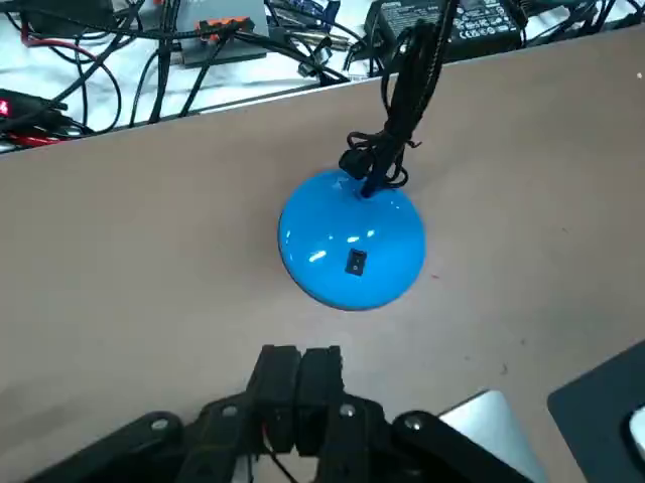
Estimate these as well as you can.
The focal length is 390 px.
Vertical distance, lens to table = 33.4 cm
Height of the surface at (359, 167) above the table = 5.6 cm
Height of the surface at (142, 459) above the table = 22.7 cm
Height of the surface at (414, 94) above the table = 14.9 cm
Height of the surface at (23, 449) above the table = 0.0 cm
